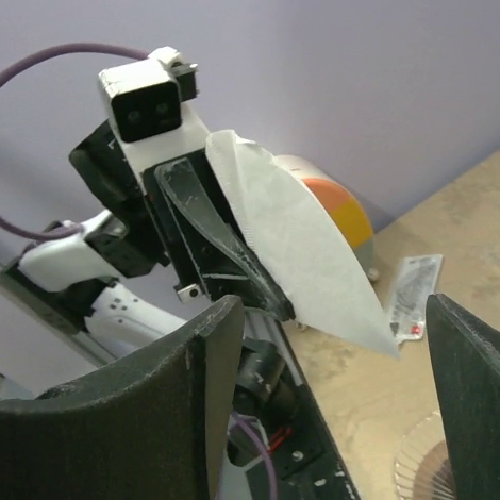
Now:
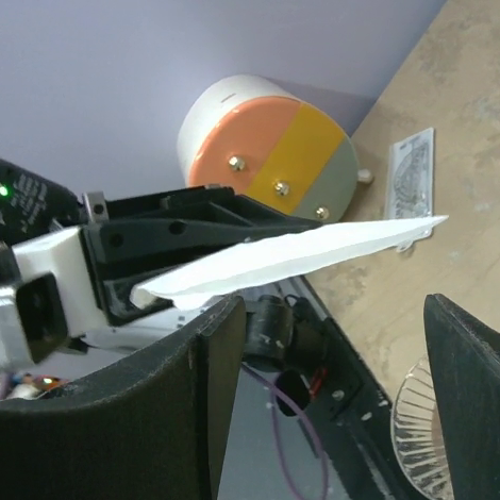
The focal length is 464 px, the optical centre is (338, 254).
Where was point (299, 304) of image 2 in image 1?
[285, 363]
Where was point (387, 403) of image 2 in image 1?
[344, 475]
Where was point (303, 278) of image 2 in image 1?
[288, 343]
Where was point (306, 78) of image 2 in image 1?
[349, 180]
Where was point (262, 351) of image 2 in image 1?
[252, 388]
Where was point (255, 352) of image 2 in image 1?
[247, 387]
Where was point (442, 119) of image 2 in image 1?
[451, 251]
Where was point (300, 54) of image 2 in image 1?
[352, 161]
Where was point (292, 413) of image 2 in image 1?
[242, 463]
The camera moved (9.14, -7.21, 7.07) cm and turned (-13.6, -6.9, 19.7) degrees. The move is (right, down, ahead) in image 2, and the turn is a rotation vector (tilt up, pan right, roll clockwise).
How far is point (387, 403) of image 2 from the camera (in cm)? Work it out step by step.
Same point in image 1: (344, 475)
Lens distortion: small
Corrected for the turn = (344, 475) rotated by (13.6, 6.9, -19.7) degrees = (449, 333)
Parallax in y = 333 − 403 = -70 px
Pixels from centre = 333 − 254 = 79 px
Depth = (focal length × move down − pixels from centre × move ahead) / parallax = (464 × (-7.21) − 79 × 7.07) / (-70) = (-3345.44 − 558.53) / (-70) = -3903.97 / (-70) = 55.8 cm
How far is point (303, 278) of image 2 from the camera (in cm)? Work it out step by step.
Same point in image 1: (288, 343)
Lens distortion: small
Corrected for the turn = (288, 343) rotated by (13.6, 6.9, -19.7) degrees = (357, 236)
Parallax in x = 357 − 303 = 54 px
Pixels from centre = 357 − 338 = 19 px
Depth = (focal length × move right − pixels from centre × move ahead) / parallax = (464 × 9.14 − 19 × 7.07) / 54 = (4240.96 − 134.33) / 54 = 4106.63 / 54 = 76.0 cm
